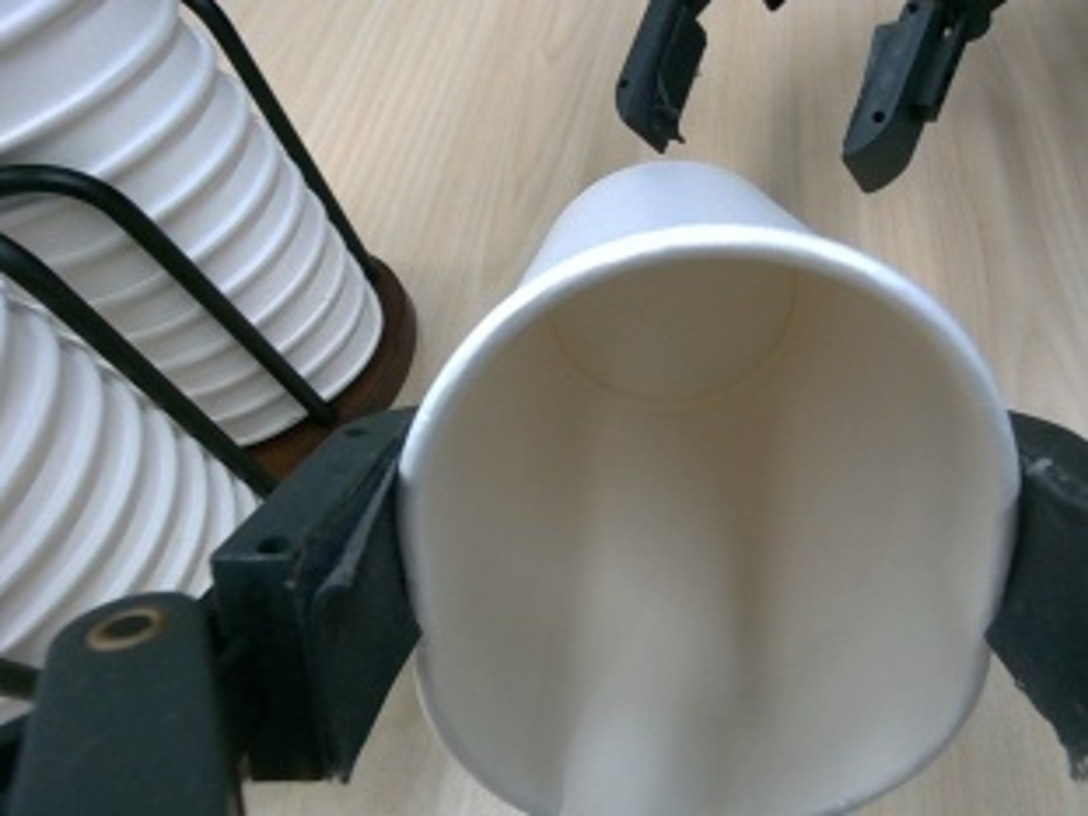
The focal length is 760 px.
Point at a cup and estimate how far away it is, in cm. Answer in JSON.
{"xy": [708, 509], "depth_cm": 14.2}
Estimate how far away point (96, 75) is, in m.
0.169
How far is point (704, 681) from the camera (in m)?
0.106
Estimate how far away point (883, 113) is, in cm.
17.6
